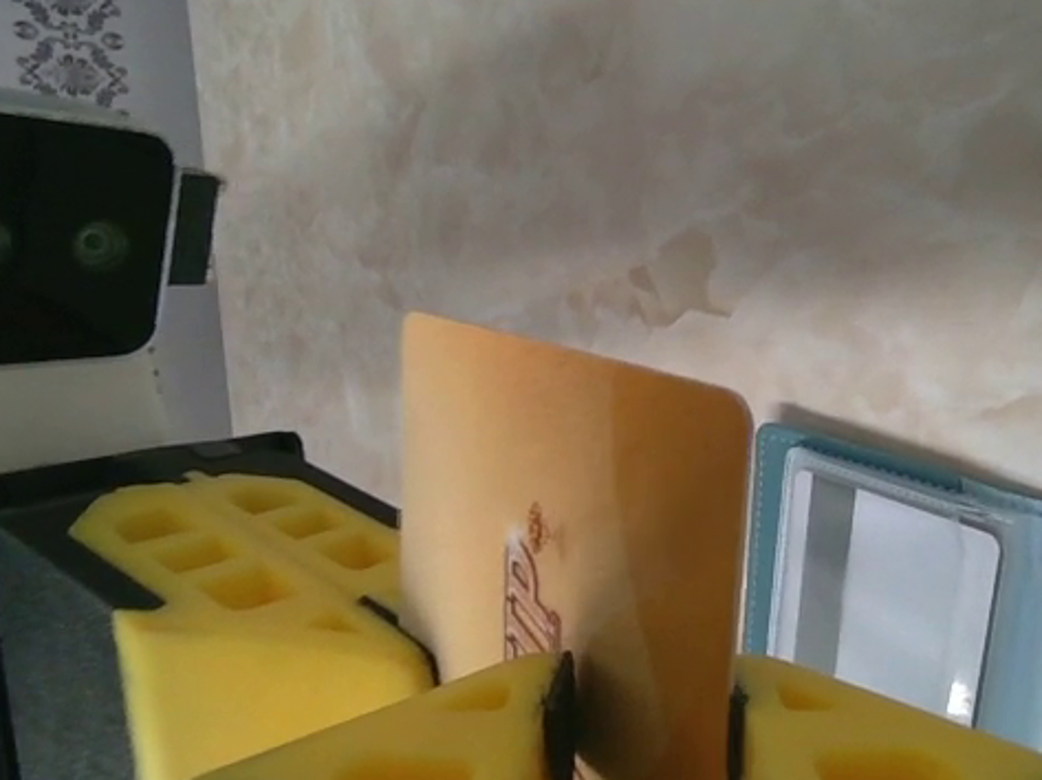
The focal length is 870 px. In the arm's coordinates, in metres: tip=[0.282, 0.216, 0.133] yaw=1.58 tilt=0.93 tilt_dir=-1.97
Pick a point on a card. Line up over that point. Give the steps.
Card: pixel (578, 494)
Where the gripper would land: (647, 696)
Offset right in the picture ~ -0.002 m
Offset up in the picture ~ 0.023 m
Picture right, in the arm's axes = (cos(yaw), sin(yaw)) = (cos(1.58), sin(1.58)) = (-0.009, 1.000)
Picture up, in the arm's axes = (-sin(yaw), cos(yaw)) = (-1.000, -0.009)
Move = offset right * picture right + offset up * picture up = -0.002 * (-0.009, 1.000) + 0.023 * (-1.000, -0.009) = (-0.023, -0.002) m
New position = tip + move = (0.282, 0.216) + (-0.023, -0.002) = (0.259, 0.214) m
Distance to move = sqrt((-0.023)**2 + (-0.002)**2) = 0.023 m
Already lined up (within 0.02 m)? 0.023 >= 0.02, so no
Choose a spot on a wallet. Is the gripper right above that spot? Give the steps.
Wallet: pixel (928, 602)
Where the gripper would land: (647, 696)
Offset right in the picture ~ -0.037 m (as if seen from straight overhead; perspective puts the point's pixel right of the landing spot)
Offset up in the picture ~ -0.031 m (as if seen from straight overhead; perspective puts the point's pixel above the landing spot)
Picture right, in the arm's axes = (cos(yaw), sin(yaw)) = (cos(1.58), sin(1.58)) = (-0.009, 1.000)
Picture up, in the arm's axes = (-sin(yaw), cos(yaw)) = (-1.000, -0.009)
Move = offset right * picture right + offset up * picture up = -0.037 * (-0.009, 1.000) + (-0.031) * (-1.000, -0.009) = (0.031, -0.037) m
New position = tip + move = (0.282, 0.216) + (0.031, -0.037) = (0.313, 0.179) m
Distance to move = sqrt(0.031**2 + (-0.037)**2) = 0.048 m
Lined up (within 0.02 m)? 0.048 >= 0.02, so no
